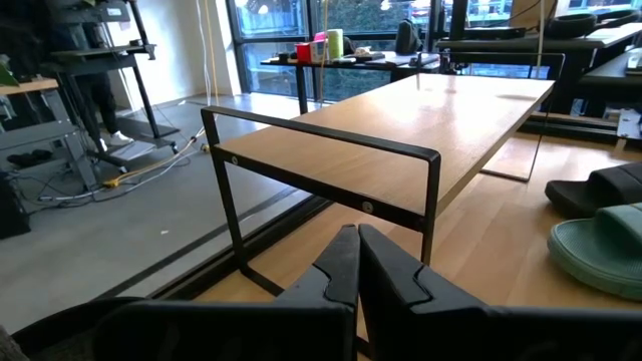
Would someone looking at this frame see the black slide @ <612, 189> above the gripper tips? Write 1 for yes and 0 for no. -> 1.
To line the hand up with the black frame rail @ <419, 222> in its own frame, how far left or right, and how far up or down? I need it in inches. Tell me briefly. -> You'd move 1.8 inches to the right and 1.2 inches down.
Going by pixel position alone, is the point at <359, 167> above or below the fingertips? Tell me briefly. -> In the frame, the point at <359, 167> is above the fingertips.
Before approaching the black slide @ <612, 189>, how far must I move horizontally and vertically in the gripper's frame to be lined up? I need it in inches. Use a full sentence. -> The gripper should go 13.1 inches to the right and 3.2 inches down.
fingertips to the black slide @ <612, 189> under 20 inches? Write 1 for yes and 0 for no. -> 1
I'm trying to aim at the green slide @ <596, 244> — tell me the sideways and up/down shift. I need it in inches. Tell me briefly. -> Approximately 10.3 inches to the right and 4.4 inches down.
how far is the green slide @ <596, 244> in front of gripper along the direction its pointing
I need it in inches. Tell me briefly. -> Roughly 7.3 inches.
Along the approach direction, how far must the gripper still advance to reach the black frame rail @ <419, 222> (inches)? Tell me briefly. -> Roughly 3.0 inches ahead of the tips.
